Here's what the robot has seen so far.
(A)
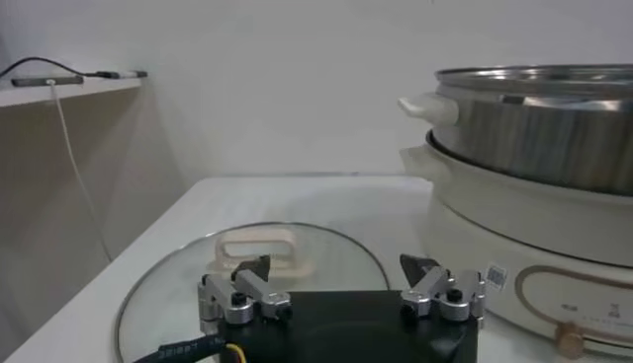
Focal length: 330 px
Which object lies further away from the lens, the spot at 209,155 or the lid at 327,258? spot at 209,155
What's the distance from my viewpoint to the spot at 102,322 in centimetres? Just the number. 32.4
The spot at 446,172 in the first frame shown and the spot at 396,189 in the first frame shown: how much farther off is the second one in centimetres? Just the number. 29.8
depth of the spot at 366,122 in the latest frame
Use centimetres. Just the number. 64.4
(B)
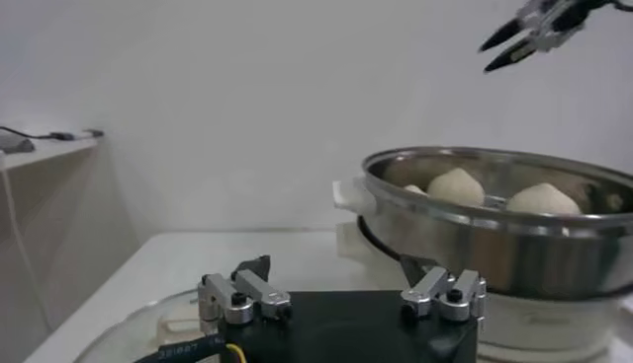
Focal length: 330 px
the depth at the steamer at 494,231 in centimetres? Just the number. 25.3
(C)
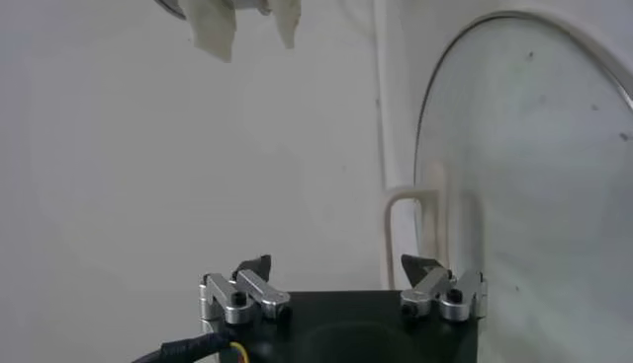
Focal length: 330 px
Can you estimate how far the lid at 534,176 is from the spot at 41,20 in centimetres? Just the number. 74.0
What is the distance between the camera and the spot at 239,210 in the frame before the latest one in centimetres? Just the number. 70.6
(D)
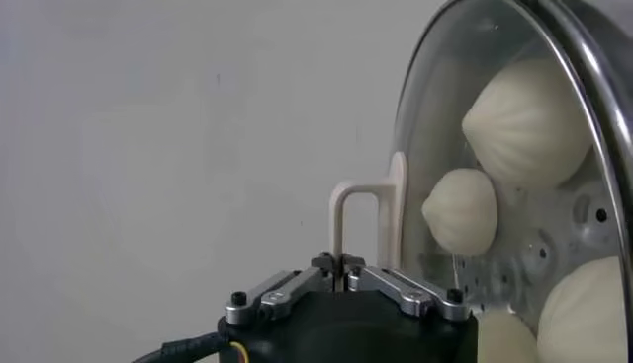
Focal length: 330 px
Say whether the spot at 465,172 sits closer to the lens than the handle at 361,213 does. Yes.
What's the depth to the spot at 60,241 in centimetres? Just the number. 53.0
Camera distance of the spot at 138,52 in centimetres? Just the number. 47.9
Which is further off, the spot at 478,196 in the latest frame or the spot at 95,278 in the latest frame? spot at 95,278 in the latest frame
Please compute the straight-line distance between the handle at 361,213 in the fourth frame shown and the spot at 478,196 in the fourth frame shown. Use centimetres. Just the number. 27.5
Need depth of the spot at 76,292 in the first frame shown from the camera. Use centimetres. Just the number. 84.1
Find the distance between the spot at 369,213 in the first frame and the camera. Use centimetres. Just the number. 52.2
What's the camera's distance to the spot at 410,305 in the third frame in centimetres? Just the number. 15.3
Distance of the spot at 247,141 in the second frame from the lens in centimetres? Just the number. 66.3
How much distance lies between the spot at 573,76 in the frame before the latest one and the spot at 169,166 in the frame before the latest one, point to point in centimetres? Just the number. 58.7
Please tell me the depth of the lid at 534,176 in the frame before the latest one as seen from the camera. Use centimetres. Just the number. 16.5
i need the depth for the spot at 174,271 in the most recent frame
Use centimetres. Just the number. 54.1
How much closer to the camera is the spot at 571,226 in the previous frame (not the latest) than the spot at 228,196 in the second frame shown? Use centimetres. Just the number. 55.3
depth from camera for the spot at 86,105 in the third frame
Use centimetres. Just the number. 56.3
